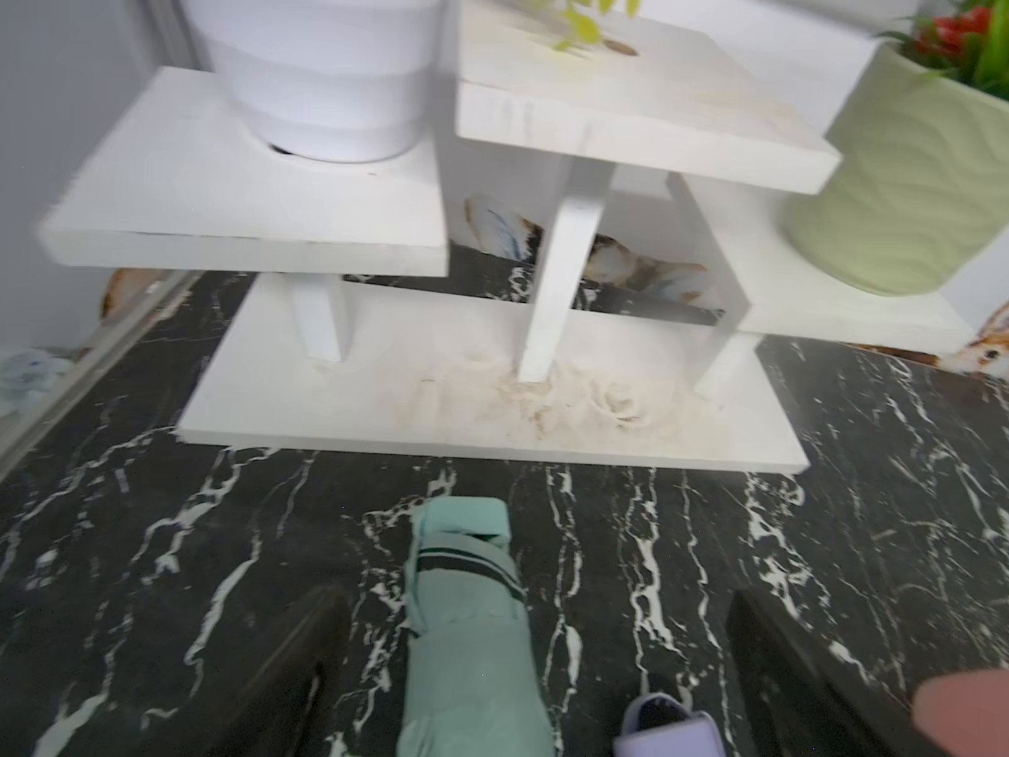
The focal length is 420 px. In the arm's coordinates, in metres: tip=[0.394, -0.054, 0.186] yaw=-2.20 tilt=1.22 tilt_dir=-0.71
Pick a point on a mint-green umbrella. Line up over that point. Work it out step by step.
Mint-green umbrella: pixel (473, 623)
Spot straight below the gripper: (481, 695)
Error right in the picture ≈ -0.007 m
Error up in the picture ≈ 0.026 m
Picture right, in the arm's axes = (cos(yaw), sin(yaw)) = (cos(-2.20), sin(-2.20)) = (-0.589, -0.808)
Picture up, in the arm's axes = (-sin(yaw), cos(yaw)) = (0.808, -0.589)
Move = error right × picture right + error up × picture up = -0.007 × (-0.589, -0.808) + 0.026 × (0.808, -0.589) = (0.025, -0.010) m
Goal = tip + move = (0.394, -0.054) + (0.025, -0.010) = (0.419, -0.064) m
Length of the move = √(0.025² + (-0.010)²) = 0.027 m
Already lined up (within 0.02 m)? 0.027 ≥ 0.02, so no
